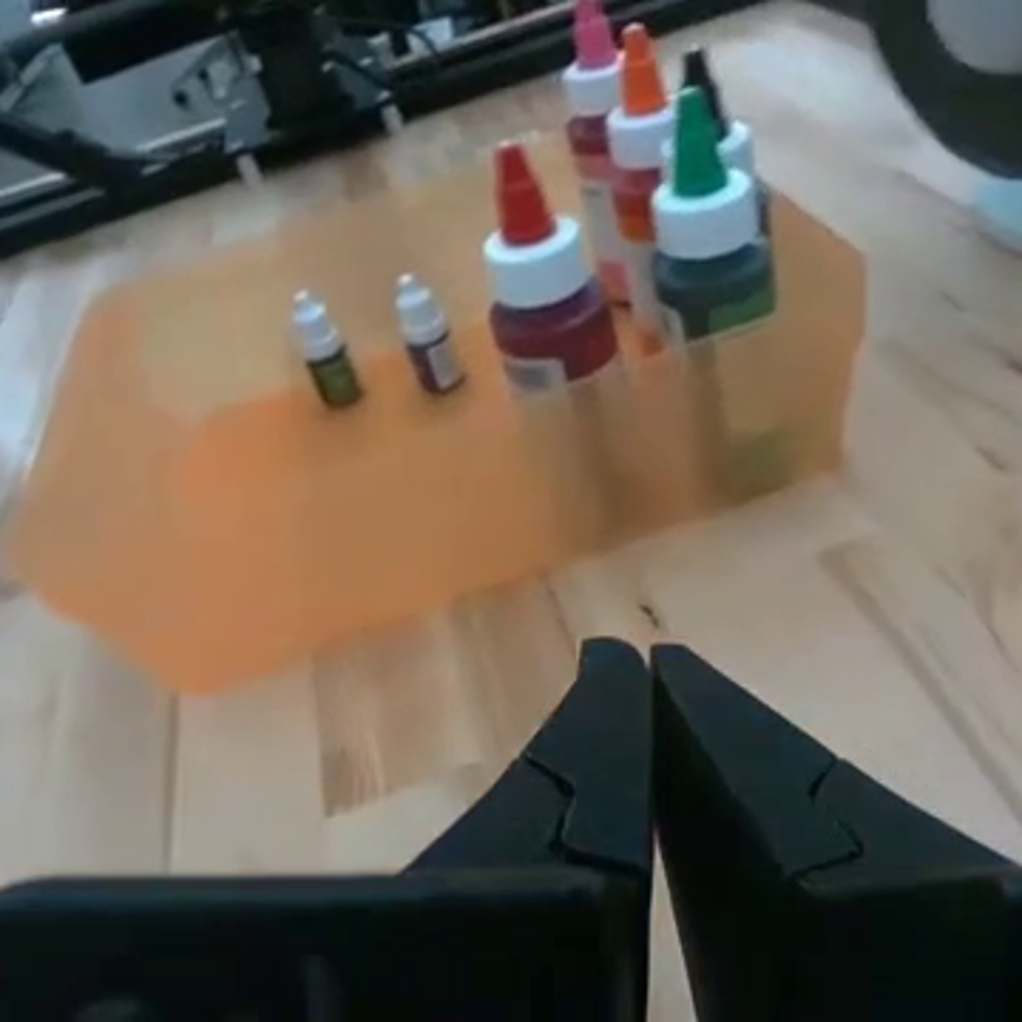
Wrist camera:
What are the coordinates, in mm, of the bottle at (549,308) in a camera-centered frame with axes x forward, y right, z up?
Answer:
(244, -2, 55)
